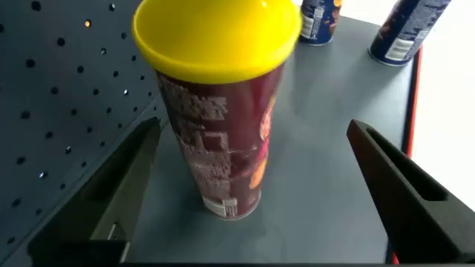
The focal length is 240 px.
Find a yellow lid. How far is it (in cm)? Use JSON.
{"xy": [210, 41], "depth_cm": 8.8}
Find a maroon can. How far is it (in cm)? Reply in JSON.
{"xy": [220, 113], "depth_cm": 10.7}
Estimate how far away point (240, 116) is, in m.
0.112
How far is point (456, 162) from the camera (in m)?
0.298
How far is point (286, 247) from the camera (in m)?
0.240
